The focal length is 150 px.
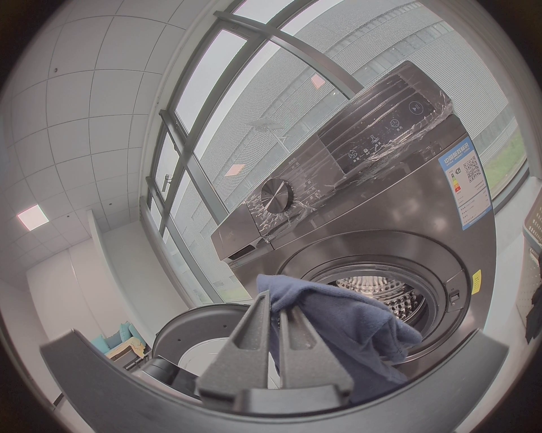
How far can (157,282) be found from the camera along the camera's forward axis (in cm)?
272.5

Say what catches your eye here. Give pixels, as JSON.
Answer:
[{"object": "blue cloth", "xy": [344, 327]}]

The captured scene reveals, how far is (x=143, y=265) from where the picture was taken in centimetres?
270.8

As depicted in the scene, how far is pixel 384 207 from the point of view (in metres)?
0.169

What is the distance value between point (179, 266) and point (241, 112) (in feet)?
9.973

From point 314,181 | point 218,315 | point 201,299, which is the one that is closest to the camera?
point 314,181

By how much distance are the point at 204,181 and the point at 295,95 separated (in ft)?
3.898

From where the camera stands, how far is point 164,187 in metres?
2.023

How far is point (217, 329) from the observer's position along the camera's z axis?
0.950 ft

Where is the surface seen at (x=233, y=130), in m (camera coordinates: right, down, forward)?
(-0.347, -0.782, 1.200)

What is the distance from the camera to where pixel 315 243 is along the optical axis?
9.80 inches

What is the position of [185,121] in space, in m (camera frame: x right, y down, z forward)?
(-1.088, -1.197, 1.492)

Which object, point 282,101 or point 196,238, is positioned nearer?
point 282,101

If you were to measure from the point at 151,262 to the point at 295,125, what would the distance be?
404.1 cm

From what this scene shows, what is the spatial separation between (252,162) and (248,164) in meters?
0.046

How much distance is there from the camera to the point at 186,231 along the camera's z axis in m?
2.259

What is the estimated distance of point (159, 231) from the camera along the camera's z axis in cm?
280.1

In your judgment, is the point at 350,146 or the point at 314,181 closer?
the point at 350,146
